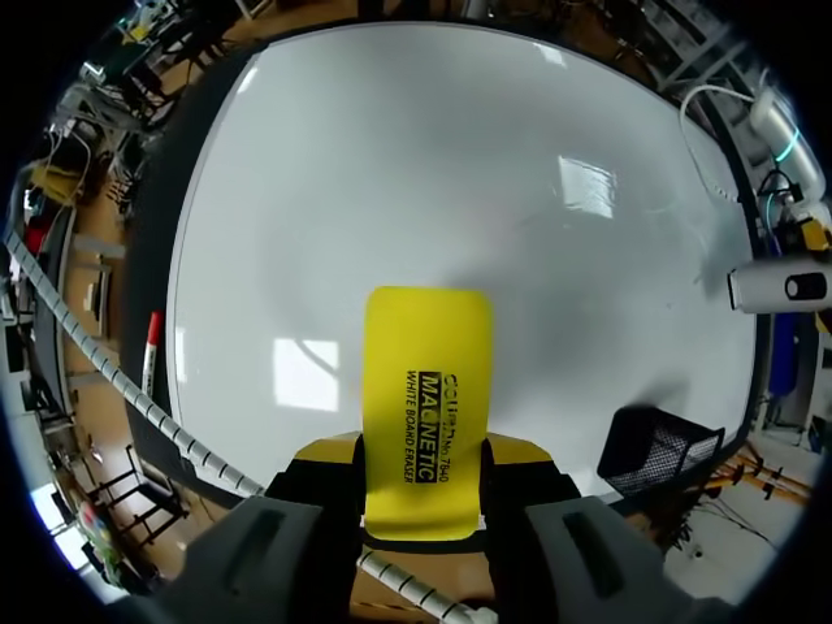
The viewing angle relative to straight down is 2 degrees.
